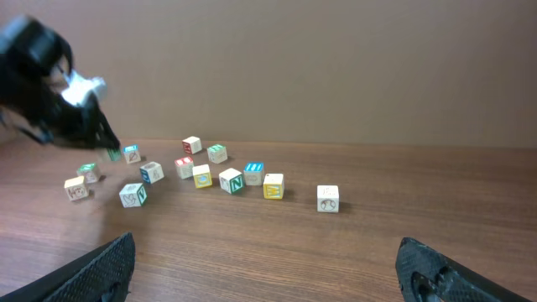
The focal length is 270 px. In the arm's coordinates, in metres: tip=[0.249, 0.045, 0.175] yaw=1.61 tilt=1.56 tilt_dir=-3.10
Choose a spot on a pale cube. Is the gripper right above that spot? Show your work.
Pale cube: pixel (327, 191)
Going straight down, the gripper lands: below the image
Error right in the image: about 0.076 m
Error up in the image: about 0.265 m
Image right, in the arm's axes = (cos(yaw), sin(yaw)) = (cos(1.61), sin(1.61)) = (-0.039, 0.999)
Image up, in the arm's axes = (-sin(yaw), cos(yaw)) = (-0.999, -0.039)
Move = error right * image right + error up * image up = 0.076 * (-0.039, 0.999) + 0.265 * (-0.999, -0.039) = (-0.268, 0.066) m
Goal = tip + move = (0.249, 0.045) + (-0.268, 0.066) = (-0.019, 0.111) m
Distance to move = sqrt((-0.268)^2 + 0.066^2) = 0.276 m
Lined up (within 0.02 m)? 0.276 >= 0.02, so no
